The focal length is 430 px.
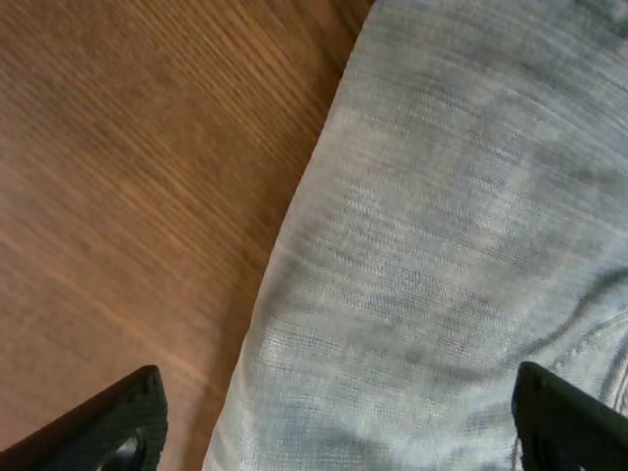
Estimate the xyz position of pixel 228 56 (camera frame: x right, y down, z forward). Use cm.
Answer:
(-2.5, -5.3, 12.7)

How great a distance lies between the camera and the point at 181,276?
0.140 metres

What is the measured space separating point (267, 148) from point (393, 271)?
0.055 meters

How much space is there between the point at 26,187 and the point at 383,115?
3.99 inches

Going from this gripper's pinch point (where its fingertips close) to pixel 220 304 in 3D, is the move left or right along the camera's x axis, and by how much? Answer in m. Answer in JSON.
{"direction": "left", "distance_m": 0.037}

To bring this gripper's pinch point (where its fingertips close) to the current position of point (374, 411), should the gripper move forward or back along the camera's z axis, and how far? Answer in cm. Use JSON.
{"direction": "forward", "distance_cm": 3.7}

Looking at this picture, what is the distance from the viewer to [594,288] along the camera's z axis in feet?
0.441

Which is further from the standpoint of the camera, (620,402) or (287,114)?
(620,402)

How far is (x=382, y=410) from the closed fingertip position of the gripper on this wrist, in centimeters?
4.6

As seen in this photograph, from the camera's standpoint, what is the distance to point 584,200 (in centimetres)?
11.9

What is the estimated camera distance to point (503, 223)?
11.7cm

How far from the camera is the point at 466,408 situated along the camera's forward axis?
0.137m

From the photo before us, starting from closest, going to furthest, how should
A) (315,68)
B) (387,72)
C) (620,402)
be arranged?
(387,72)
(315,68)
(620,402)

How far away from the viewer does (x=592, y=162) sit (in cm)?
11.4

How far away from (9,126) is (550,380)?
145 millimetres

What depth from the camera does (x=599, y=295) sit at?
13.7 cm

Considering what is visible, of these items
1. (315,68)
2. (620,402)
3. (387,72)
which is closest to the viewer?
(387,72)

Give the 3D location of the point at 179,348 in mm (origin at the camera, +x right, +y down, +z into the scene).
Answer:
(-45, 38, 146)

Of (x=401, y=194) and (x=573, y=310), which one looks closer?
(x=401, y=194)

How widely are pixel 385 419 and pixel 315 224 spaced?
67mm

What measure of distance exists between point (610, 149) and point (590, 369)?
0.302 ft

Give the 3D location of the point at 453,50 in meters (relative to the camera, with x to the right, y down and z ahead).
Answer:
(0.035, -0.047, 0.105)

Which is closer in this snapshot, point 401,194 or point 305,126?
point 401,194

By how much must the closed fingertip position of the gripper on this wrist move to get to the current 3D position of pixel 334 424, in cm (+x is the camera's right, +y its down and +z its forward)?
(0.1, 2.5, 3.7)

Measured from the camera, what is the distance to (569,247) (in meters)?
0.124

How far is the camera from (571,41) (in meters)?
0.100

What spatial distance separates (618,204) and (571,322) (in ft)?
0.137
